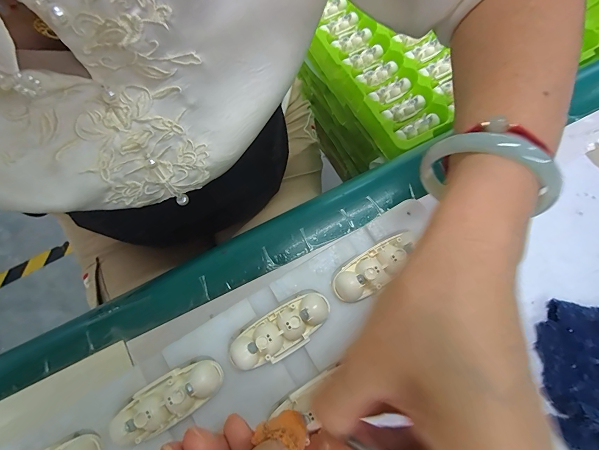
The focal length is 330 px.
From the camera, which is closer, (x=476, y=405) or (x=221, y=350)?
(x=476, y=405)

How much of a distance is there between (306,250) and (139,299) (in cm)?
11.9

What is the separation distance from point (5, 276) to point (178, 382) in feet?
4.147

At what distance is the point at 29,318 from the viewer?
1.021 meters

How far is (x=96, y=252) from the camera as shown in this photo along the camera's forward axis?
0.380 metres

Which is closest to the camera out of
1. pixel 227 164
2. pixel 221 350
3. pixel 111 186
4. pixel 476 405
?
pixel 476 405

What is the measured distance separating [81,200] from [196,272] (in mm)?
87

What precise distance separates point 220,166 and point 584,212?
272 millimetres

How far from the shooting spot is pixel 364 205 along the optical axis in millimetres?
239

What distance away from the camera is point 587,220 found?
0.767 ft

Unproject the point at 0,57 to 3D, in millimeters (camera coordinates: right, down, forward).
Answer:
(-130, -73, 142)

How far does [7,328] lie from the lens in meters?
1.015

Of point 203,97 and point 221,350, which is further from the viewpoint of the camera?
point 203,97

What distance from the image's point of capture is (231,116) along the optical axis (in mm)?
240

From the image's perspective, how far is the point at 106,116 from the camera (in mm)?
213

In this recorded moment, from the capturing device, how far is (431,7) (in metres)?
0.206

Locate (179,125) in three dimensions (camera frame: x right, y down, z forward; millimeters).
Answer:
(-86, -71, 234)

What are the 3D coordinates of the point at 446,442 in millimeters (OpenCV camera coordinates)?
(46, 68, 101)

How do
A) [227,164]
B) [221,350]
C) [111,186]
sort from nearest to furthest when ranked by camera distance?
[221,350] < [111,186] < [227,164]

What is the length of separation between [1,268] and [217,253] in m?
1.249

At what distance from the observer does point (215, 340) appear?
0.646 feet

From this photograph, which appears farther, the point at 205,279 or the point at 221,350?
the point at 205,279

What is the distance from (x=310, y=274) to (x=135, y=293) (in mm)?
124
